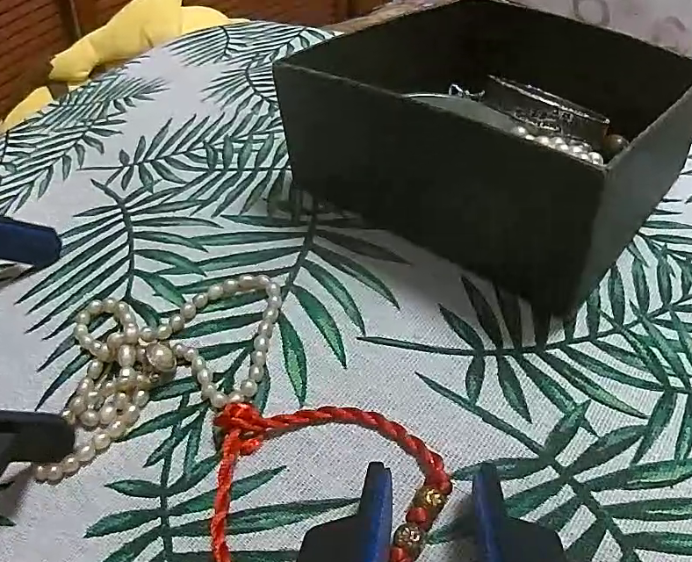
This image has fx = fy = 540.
**Who's farther from the camera here, pixel <513, 548> or pixel <430, 64>?**
pixel <430, 64>

**The black box at <435, 169> is how far from the camera in inches? Leave out the unit.**
6.3

**I want to know how far pixel <305, 488> is from the black box at <435, 169>. (in inches) Leave out the unit.**
3.9

**How far apart are pixel <13, 418> and pixel <430, 64> in real space, point to point in inches? Leave out the unit.**
9.0

**Camera distance of pixel <621, 320> in inches? Leave out the unit.**
6.2

